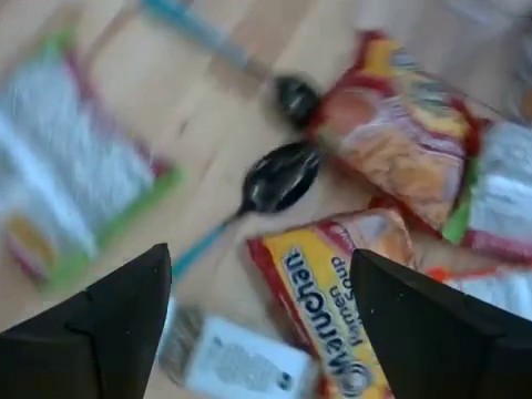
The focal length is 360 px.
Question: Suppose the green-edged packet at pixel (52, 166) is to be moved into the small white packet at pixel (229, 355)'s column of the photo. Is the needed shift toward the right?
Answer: yes

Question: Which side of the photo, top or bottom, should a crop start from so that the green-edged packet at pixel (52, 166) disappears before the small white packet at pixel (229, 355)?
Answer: top

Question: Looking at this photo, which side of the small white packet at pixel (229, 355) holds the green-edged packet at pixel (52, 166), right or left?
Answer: left

